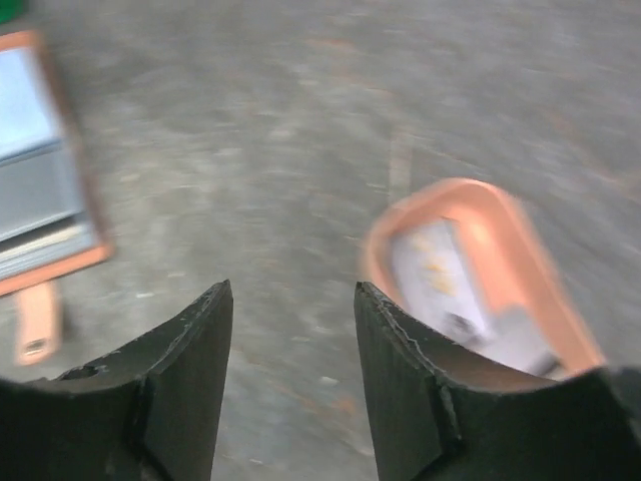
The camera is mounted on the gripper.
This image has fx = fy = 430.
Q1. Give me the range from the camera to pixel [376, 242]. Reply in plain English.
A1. From the viewpoint of this photo, pixel [376, 242] is 29.9 centimetres away.

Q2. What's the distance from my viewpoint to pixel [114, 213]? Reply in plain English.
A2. Pixel [114, 213] sits 28.2 centimetres from the camera.

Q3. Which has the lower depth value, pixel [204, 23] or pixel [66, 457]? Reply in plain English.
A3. Of pixel [204, 23] and pixel [66, 457], the shallower in depth is pixel [66, 457].

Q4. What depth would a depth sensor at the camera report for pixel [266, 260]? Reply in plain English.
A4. From where the picture was taken, pixel [266, 260] is about 29.3 centimetres away.

